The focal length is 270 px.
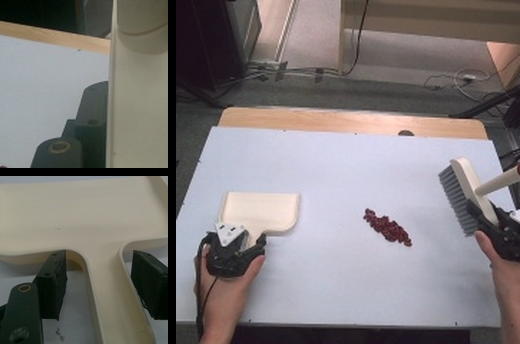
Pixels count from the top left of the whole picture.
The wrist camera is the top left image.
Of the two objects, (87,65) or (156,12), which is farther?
(87,65)

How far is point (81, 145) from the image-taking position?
7.6 cm

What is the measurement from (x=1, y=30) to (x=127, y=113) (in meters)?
0.597

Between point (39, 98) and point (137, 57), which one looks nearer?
point (137, 57)

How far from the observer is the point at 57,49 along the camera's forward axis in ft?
1.635

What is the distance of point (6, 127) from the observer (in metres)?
0.327

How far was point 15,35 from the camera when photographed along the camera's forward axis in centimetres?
60.5

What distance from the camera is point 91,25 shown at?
6.009 feet

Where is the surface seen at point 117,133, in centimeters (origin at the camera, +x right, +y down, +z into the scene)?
(1.0, 1.4, 7.4)

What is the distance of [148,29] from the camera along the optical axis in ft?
0.290

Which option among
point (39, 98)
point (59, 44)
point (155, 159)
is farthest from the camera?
point (59, 44)

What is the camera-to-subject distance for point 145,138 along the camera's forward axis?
72mm

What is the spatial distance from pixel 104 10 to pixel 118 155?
6.514 feet

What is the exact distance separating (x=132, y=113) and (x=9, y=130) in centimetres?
26.9

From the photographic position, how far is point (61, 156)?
71 millimetres

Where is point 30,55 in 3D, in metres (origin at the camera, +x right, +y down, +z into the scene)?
(-0.089, -0.048, 0.486)

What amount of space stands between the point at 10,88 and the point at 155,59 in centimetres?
33.3
